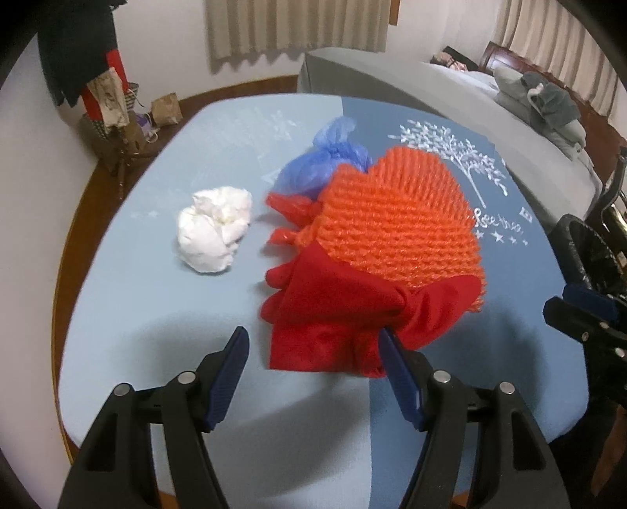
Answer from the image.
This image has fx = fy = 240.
Q: Find the depth of the point at (508, 307). (in metres)
A: 0.167 m.
Q: Say the depth of the point at (309, 296). (in metres)
A: 0.119 m.
Q: Depth of the point at (296, 80) from the viewer (metres)?
A: 1.628 m.
Q: Which one is more distant from the lens: the point at (232, 429) or the point at (160, 136)?
A: The point at (160, 136).
Q: Using depth, how far is the point at (296, 80) from the point at (160, 136) (metres)?
A: 1.222 m.
Q: For this image, determine the depth of the point at (250, 361). (in metres)
A: 0.144 m.
Q: How far apart are the point at (232, 429) and the point at (508, 307) in real space, point to point (metres)?
A: 0.245 m.
Q: What's the distance from my viewpoint to the point at (303, 364) (metres)?
A: 0.136 m.
